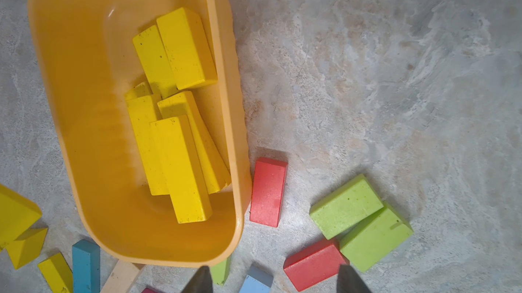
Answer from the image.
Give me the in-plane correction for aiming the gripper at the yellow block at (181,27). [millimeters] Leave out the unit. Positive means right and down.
(-81, -69)

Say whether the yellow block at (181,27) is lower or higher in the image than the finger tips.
higher

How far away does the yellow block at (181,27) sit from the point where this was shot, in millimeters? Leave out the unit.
205

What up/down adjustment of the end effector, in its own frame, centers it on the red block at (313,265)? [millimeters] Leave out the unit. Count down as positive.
130

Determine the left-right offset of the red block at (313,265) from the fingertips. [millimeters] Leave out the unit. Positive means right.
34

